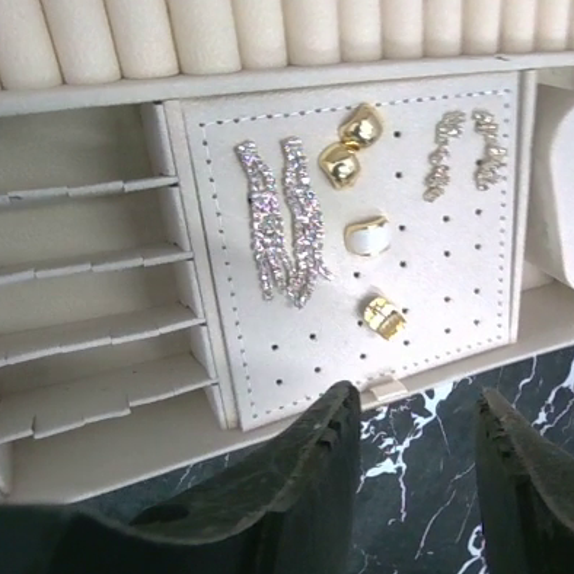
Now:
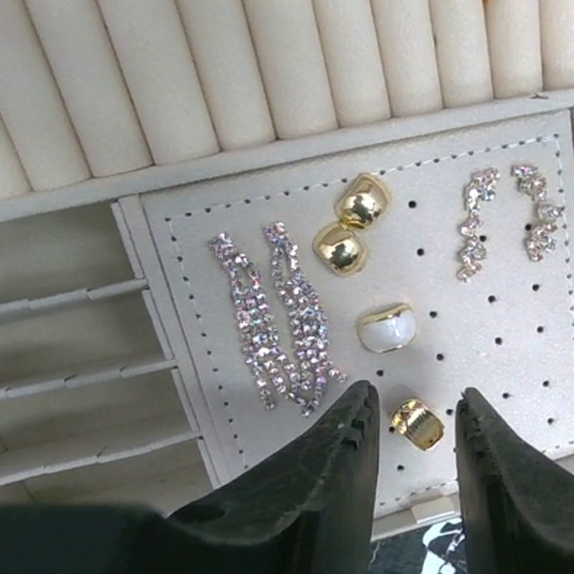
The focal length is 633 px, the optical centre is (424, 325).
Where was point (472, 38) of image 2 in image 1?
[453, 2]
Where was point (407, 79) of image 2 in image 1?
[400, 28]
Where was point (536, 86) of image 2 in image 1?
[495, 48]
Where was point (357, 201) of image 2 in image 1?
[357, 127]
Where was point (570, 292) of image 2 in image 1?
[502, 218]
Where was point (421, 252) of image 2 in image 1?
[399, 175]
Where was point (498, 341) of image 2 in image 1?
[447, 254]
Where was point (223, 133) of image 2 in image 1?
[248, 53]
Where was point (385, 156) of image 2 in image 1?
[382, 91]
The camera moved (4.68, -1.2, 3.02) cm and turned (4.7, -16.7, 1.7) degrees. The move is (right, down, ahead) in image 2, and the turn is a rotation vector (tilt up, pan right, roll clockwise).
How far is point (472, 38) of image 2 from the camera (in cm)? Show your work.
Same point in image 1: (453, 2)
Lens distortion: small
With the camera's turn undone = (453, 2) rotated by (-4.7, 16.7, -1.7) degrees = (632, 46)
Parallax in x = 632 - 472 = 160 px
Pixels from centre = 632 - 424 = 208 px
Depth = (focal length * move right - pixels from centre * move ahead) / parallax = (633 * 4.68 - 208 * 3.02) / 160 = (2962.44 - 628.16) / 160 = 2334.28 / 160 = 14.6 cm
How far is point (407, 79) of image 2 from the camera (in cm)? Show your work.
Same point in image 1: (400, 28)
Lens distortion: small
With the camera's turn undone = (400, 28) rotated by (-4.7, 16.7, -1.7) degrees = (577, 80)
Parallax in x = 577 - 407 = 170 px
Pixels from centre = 577 - 424 = 153 px
Depth = (focal length * move right - pixels from centre * move ahead) / parallax = (633 * 4.68 - 153 * 3.02) / 170 = (2962.44 - 462.06) / 170 = 2500.38 / 170 = 14.7 cm
